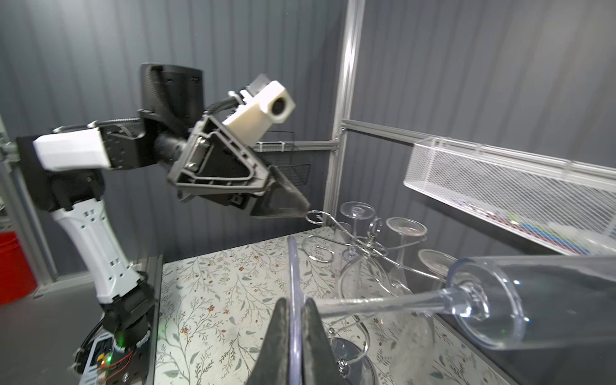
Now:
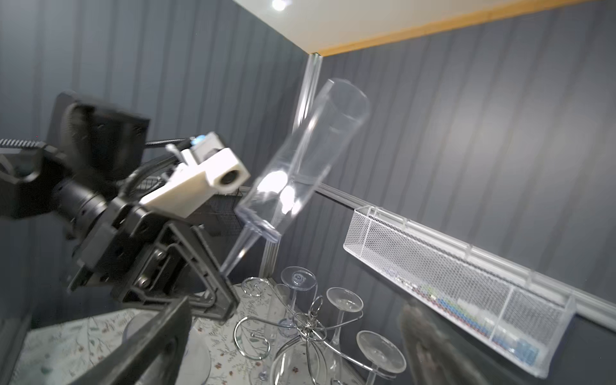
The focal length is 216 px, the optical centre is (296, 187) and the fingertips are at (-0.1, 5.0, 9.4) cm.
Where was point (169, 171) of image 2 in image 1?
[232, 112]
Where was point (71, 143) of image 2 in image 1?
[156, 99]
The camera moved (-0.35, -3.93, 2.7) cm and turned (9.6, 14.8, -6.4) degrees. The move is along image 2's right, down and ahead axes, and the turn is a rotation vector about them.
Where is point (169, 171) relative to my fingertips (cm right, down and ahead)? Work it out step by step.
Same point in image 1: (232, 112)
Lens distortion: small, but non-square pixels can throw off triangulation
Estimated depth ≈ 20.0 cm
Right of the camera = (x - centre x) * depth / focal length = (169 - 296) * 20.0 / 216 = -11.8 cm
Down from the camera = (y - centre y) * depth / focal length = (171 - 187) * 20.0 / 216 = -1.5 cm
From the fingertips = (right, down, depth) - fingertips = (-11.8, -1.5, 20.0) - (-0.1, 5.0, 9.4) = (-11.7, -6.5, 10.6) cm
Would the fingertips close on that exact spot? no
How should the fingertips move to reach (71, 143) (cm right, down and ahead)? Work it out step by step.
Same point in image 1: (156, 99)
Lens distortion: small, but non-square pixels can throw off triangulation
Estimated depth ≈ 18.3 cm
Right of the camera ≈ -19.1 cm
Down from the camera ≈ -3.5 cm
From the fingertips = (right, down, depth) - fingertips = (-19.1, -3.5, 18.3) - (-0.1, 5.0, 9.4) = (-19.0, -8.5, 8.9) cm
Would the fingertips close on that exact spot? no
